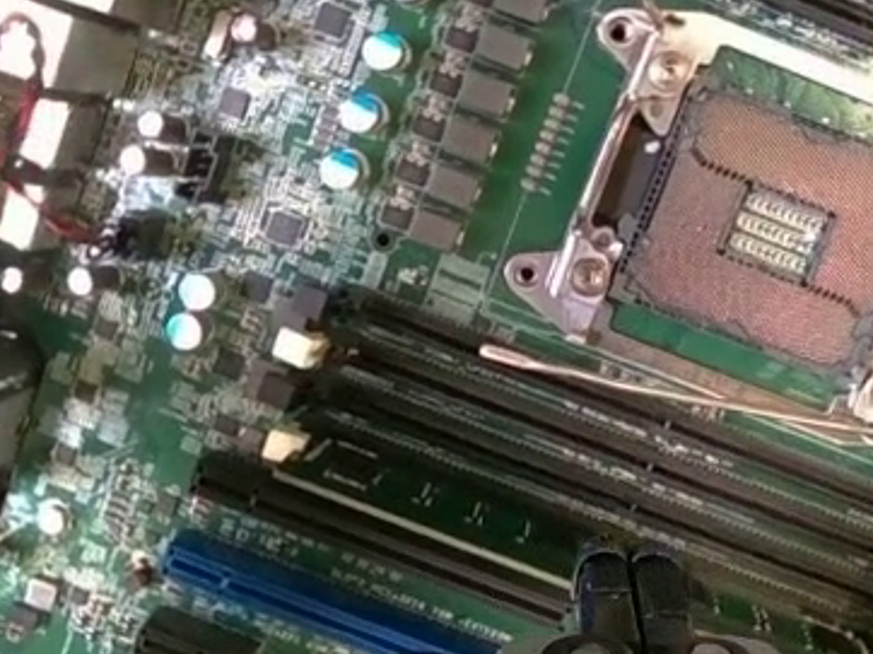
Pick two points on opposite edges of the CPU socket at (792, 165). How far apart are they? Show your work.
Real size ≈ 6.5 cm
Edge pixels: (742, 340), (826, 48)
Size in the image = √((826 − 742)² + (340 − 48)²) = 304 px
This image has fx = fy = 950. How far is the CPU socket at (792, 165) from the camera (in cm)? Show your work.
Depth = focal length × real size / size in the image = 950 × 6.5 / 304 = 20.3 cm
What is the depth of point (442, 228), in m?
0.203
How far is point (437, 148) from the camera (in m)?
0.207
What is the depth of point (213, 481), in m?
0.207
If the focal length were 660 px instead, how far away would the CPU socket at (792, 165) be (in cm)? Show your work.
Depth = focal length × real size / size in the image = 660 × 6.5 / 304 = 14.1 cm
